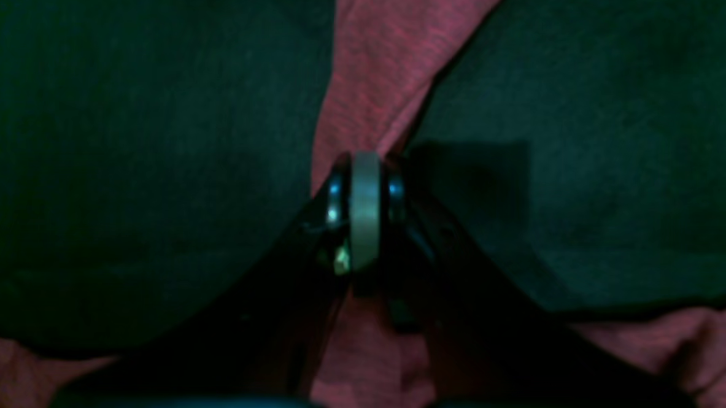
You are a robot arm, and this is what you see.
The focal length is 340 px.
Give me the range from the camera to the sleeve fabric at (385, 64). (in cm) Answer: 10.7cm from the camera.
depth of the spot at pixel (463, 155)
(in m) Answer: Looks like 0.114m.
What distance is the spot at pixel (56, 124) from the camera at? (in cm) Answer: Maybe 14.8cm.
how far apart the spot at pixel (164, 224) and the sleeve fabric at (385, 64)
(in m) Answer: 0.113m
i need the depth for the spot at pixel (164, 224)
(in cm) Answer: Maybe 14.7cm.
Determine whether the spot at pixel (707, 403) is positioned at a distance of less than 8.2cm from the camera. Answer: Nope
